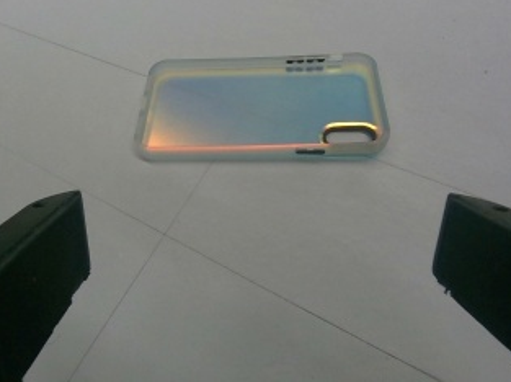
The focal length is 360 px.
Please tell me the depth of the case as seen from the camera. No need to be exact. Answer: 9 inches.
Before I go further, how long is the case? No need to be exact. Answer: 6 inches.
